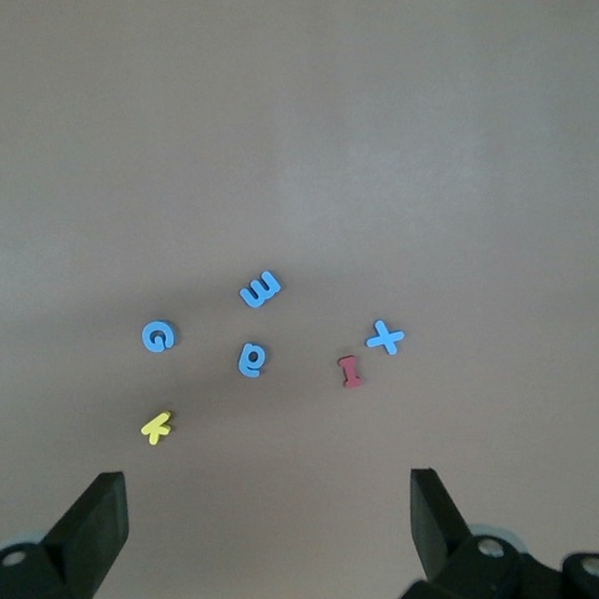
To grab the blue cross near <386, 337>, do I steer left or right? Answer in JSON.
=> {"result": "right"}
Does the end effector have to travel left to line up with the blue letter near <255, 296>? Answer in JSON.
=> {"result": true}
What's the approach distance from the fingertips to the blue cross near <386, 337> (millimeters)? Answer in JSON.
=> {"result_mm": 323}
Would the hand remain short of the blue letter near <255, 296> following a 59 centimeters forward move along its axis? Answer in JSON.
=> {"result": false}
